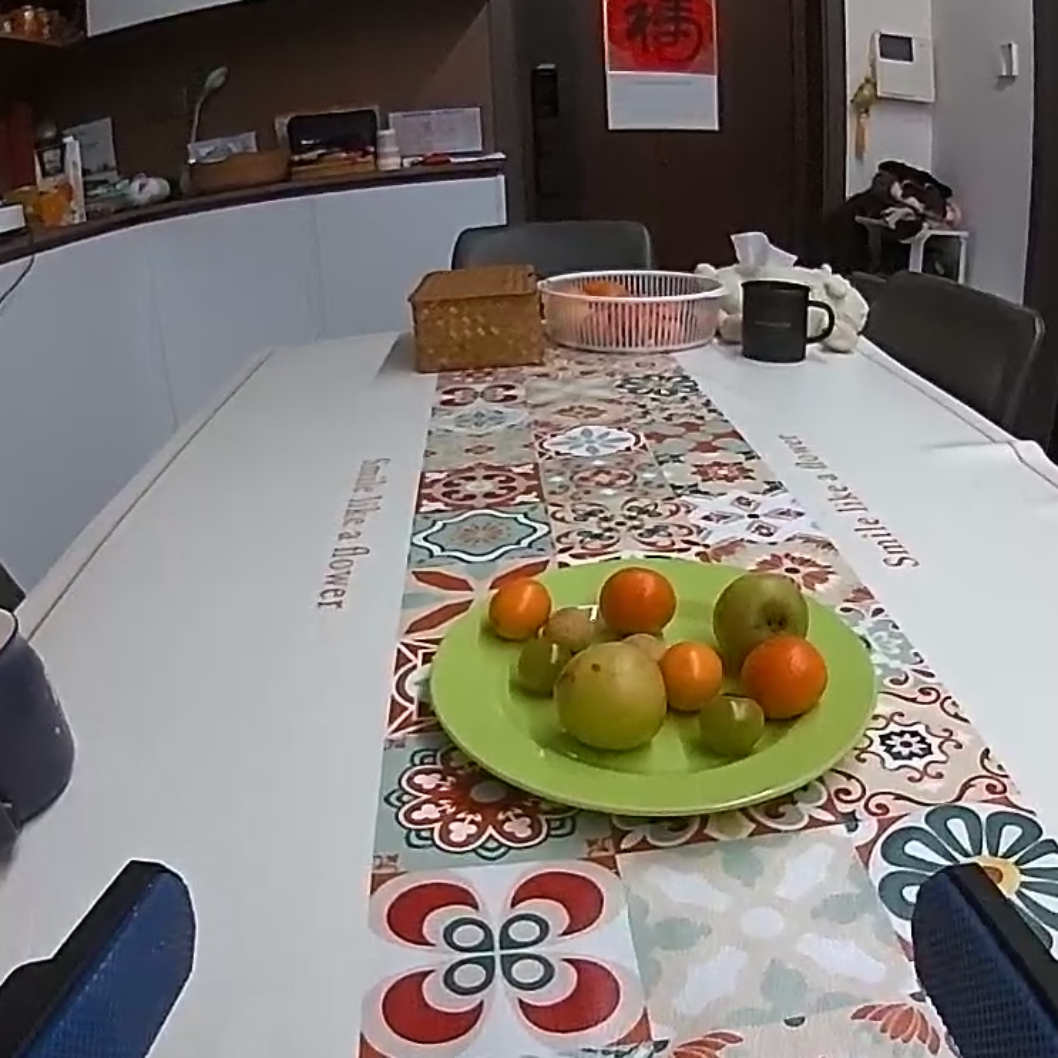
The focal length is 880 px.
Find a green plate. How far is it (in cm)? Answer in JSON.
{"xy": [792, 759], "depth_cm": 36.9}
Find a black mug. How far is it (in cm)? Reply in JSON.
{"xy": [778, 318], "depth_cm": 102.2}
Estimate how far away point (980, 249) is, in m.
2.00
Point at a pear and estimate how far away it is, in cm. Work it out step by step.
Location: (610, 695)
Edge pixels: (554, 697), (667, 697)
Span in the image = 667 − 554 = 113 px
Real span ≈ 4.9 cm
Depth = focal length × real span ÷ span in the image = 880 × 4.9 ÷ 113 = 38.2 cm
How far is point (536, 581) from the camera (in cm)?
47.1
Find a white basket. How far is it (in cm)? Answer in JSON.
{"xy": [631, 311], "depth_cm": 107.1}
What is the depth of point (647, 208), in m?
2.40
